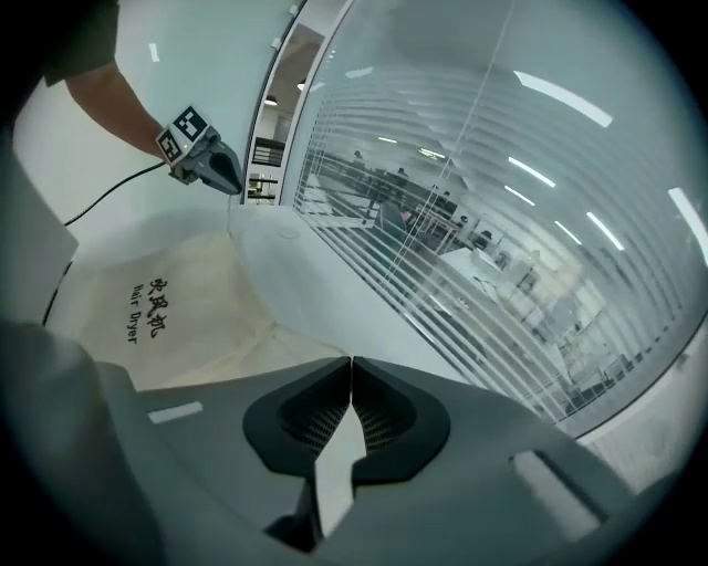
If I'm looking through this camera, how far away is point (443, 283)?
27.9 cm
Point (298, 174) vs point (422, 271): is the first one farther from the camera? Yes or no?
yes
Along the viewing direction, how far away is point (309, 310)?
26.8 cm
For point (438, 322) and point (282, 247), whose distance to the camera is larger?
point (282, 247)
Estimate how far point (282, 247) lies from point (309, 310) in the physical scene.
18.1 cm
